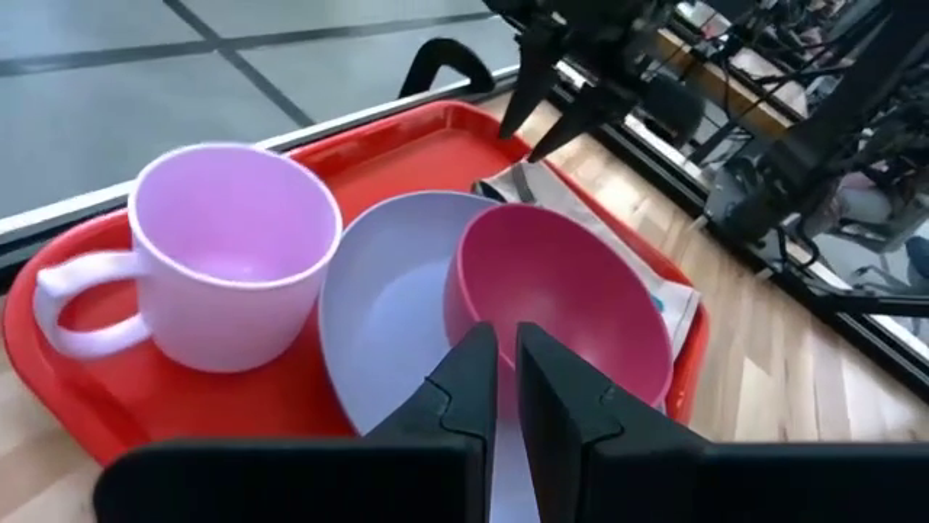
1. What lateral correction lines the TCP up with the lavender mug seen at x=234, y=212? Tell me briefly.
13.6 cm left to line up with the lavender mug.
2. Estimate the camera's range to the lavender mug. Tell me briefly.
Maybe 25.2 cm.
